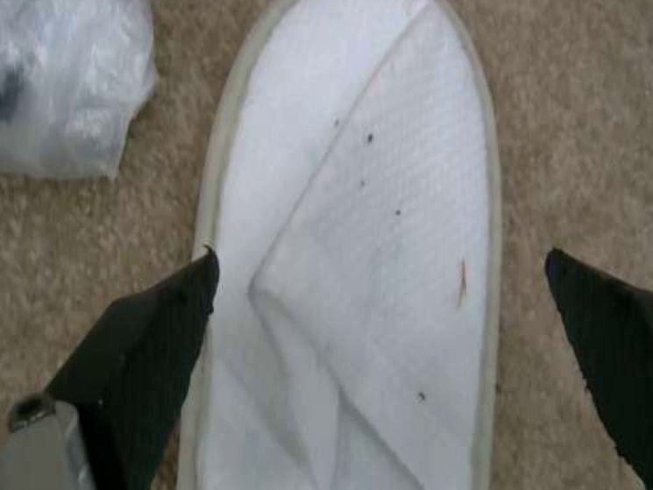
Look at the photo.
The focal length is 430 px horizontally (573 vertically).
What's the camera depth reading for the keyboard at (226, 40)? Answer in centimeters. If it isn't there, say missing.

missing

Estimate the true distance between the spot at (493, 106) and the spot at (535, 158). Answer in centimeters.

approx. 2.6 centimetres

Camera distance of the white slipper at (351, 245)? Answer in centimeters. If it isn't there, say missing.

approx. 15.5 centimetres

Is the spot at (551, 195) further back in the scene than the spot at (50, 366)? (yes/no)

yes

